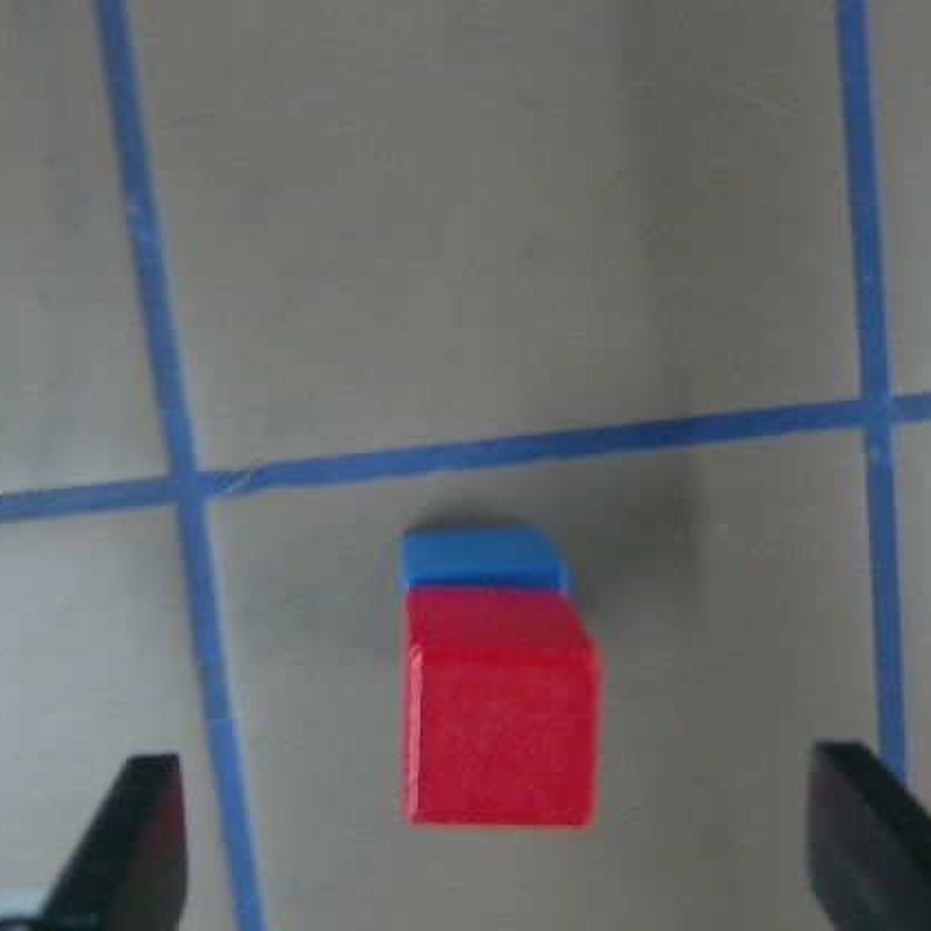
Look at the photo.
Does a 100 mm opening suffice to grasp the red block across its width?
Answer: Yes.
